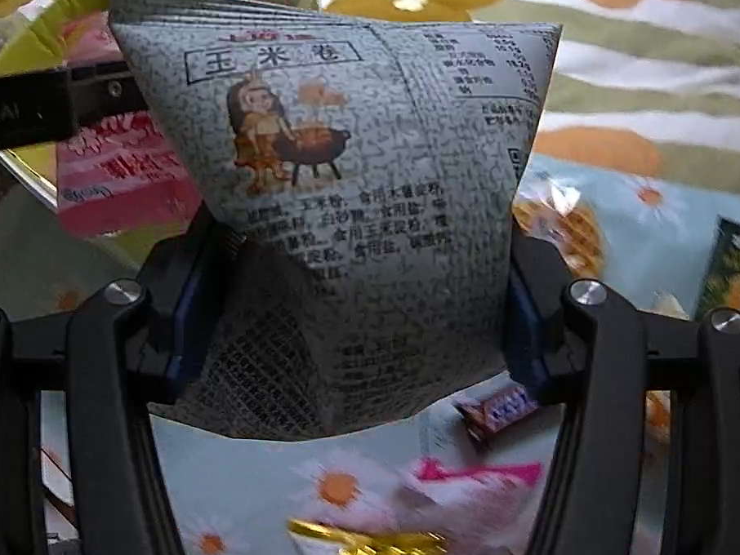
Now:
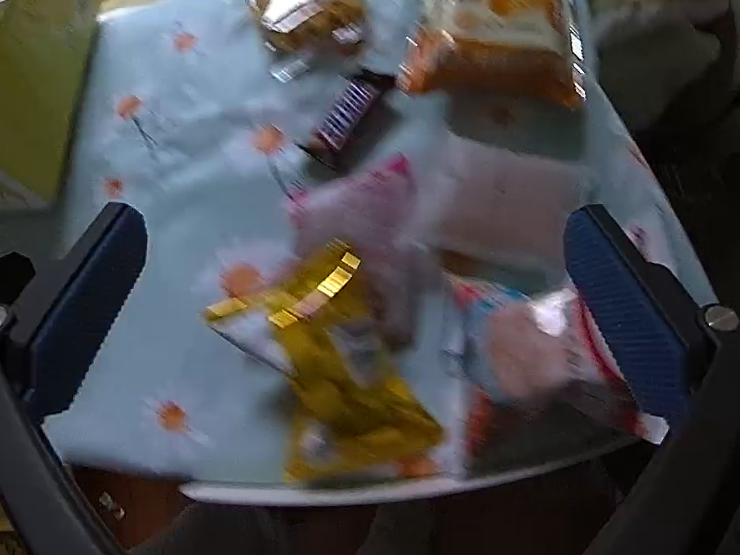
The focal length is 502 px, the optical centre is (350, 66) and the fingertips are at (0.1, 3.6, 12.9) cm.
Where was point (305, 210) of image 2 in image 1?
[426, 494]
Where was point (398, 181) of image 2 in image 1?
[522, 491]
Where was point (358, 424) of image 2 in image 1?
out of view
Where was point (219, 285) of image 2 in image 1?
[317, 478]
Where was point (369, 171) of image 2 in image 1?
[504, 469]
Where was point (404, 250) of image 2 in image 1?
[486, 547]
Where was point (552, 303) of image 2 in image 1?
out of view
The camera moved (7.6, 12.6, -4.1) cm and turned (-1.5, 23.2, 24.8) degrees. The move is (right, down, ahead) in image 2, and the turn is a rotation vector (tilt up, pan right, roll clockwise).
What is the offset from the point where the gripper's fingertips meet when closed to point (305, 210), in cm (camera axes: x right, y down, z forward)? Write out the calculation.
In image 1: (426, 494)
Lens distortion: too large to triangulate
Depth ~ 25.6 cm
Right of the camera ~ -2.4 cm
Down from the camera ~ 7.6 cm
Offset = (right, down, depth) - fingertips = (-2.4, 7.6, 25.6) - (0.1, 3.6, 12.9) = (-2.5, 4.0, 12.7) cm
Between the fingers? no
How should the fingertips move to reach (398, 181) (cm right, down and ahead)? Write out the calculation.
In image 1: (522, 491)
Lens distortion: too large to triangulate
Depth ~ 28.3 cm
Right of the camera ~ 2.8 cm
Down from the camera ~ 6.7 cm
Offset = (right, down, depth) - fingertips = (2.8, 6.7, 28.3) - (0.1, 3.6, 12.9) = (2.7, 3.1, 15.4) cm
Between the fingers? no
